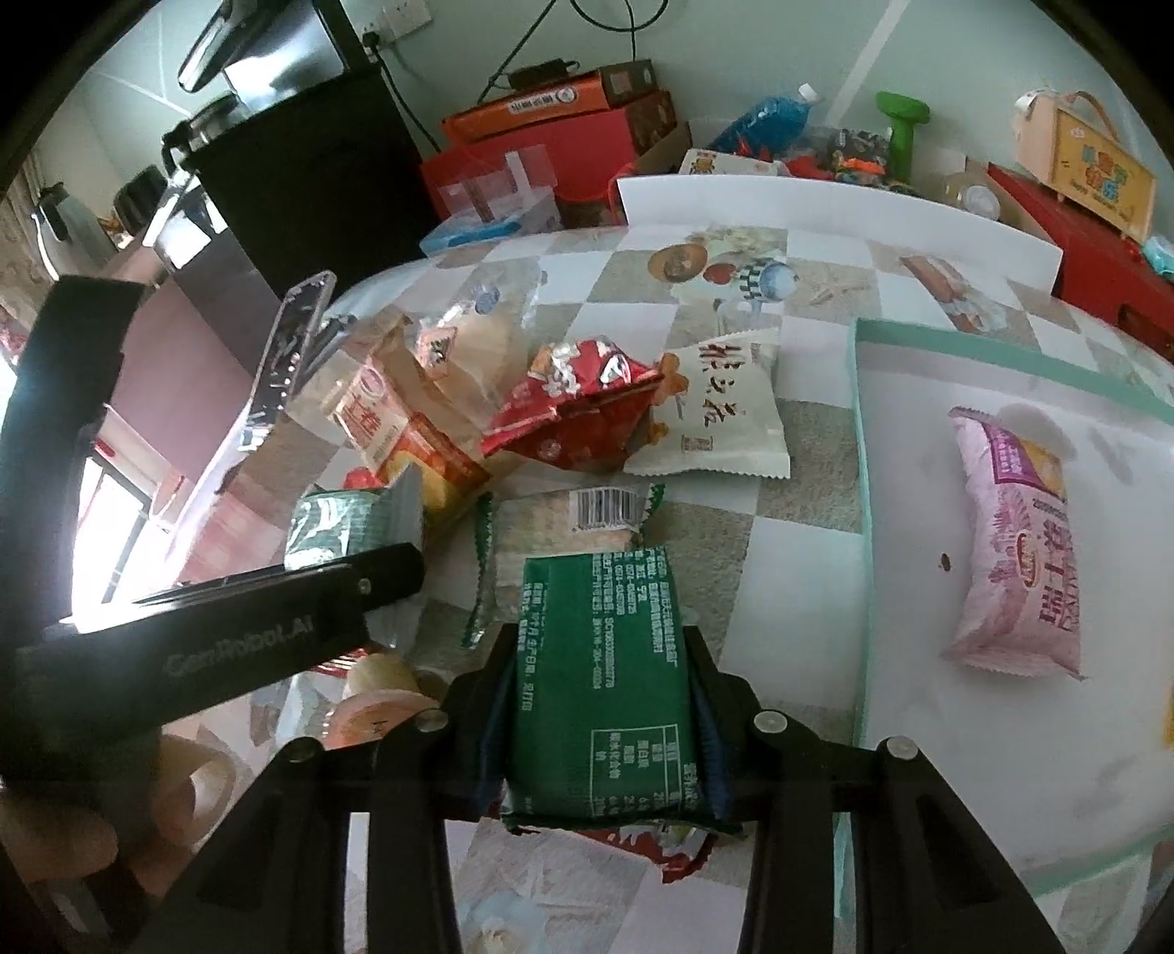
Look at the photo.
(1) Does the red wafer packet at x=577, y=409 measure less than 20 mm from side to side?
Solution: nope
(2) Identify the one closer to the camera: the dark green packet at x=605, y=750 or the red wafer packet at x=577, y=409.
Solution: the dark green packet
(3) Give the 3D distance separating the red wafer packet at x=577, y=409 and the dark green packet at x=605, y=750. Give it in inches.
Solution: 4.4 in
